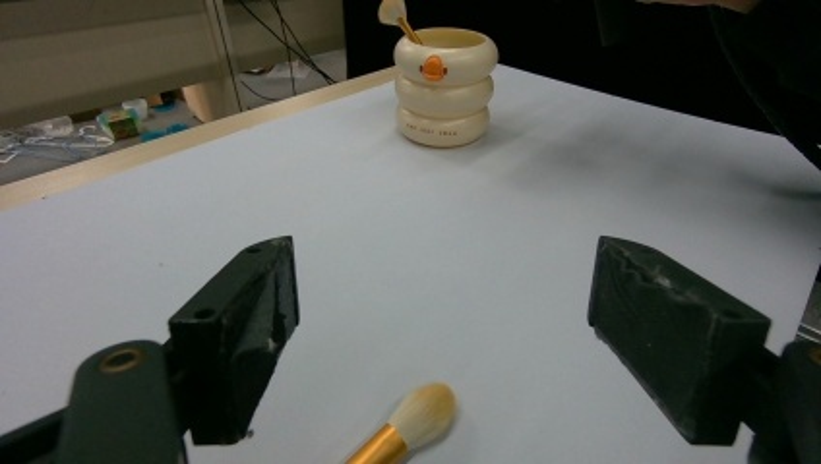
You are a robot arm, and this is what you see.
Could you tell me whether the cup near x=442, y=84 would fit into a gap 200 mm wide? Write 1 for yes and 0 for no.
1
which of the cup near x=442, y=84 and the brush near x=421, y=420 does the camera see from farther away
the cup
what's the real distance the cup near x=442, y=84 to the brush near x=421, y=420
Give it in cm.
30.3 cm
